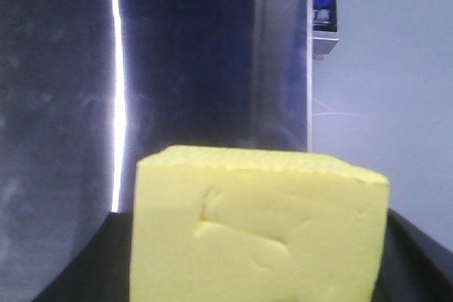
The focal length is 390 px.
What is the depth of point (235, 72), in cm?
27.0
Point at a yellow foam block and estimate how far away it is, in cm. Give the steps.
Location: (254, 240)
Opposite edges: (133, 237), (381, 251)
Size in the image = √((381 - 133)² + (251 - 237)²) = 248 px
True size ≈ 5.5 cm
Depth = focal length · true size / size in the image = 390 · 5.5 / 248 = 8.6 cm
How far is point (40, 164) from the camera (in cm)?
24.6
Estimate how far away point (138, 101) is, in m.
0.260
